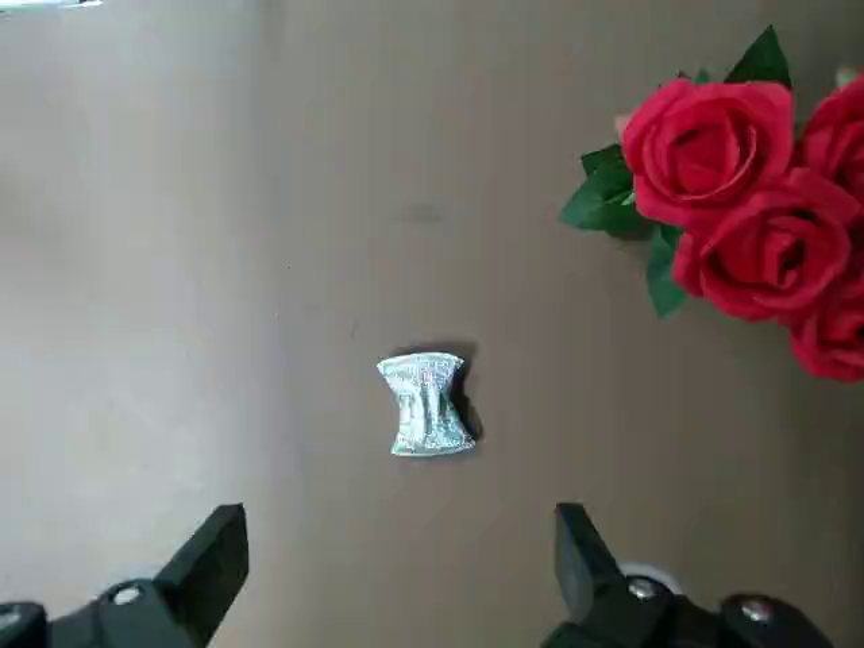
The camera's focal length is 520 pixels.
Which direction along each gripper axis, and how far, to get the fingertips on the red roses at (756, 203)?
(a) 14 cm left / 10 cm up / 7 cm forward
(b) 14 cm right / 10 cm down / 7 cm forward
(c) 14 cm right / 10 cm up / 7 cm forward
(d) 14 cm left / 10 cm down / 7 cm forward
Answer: (c) 14 cm right / 10 cm up / 7 cm forward
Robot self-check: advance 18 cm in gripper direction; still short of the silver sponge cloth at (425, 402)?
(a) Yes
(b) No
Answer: (a) Yes
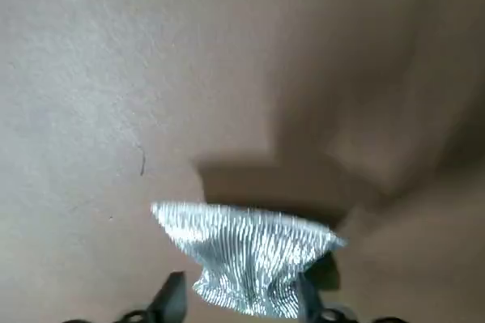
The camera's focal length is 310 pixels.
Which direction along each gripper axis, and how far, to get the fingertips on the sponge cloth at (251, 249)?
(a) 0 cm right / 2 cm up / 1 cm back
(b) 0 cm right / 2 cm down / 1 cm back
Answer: (a) 0 cm right / 2 cm up / 1 cm back
